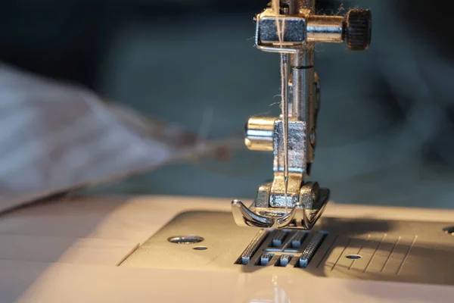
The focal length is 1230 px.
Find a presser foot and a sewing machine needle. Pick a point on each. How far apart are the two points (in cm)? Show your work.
Presser foot: at (284, 215), depth ~ 24.1 cm
Sewing machine needle: at (285, 119), depth ~ 24.1 cm
Gap in the image plane ~ 1.9 cm
Depth gap = 24.1 - 24.1 = 0.0 cm
Straight-line distance = sqrt(gap in the image plane**2 + depth gap**2) = sqrt(1.9**2 + 0.0**2) = 1.9 cm
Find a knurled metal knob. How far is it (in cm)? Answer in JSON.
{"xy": [359, 29], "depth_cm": 23.1}
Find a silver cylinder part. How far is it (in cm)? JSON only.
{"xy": [324, 29], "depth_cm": 23.2}
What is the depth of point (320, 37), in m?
0.23
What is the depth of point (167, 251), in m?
0.25
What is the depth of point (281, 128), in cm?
24.6
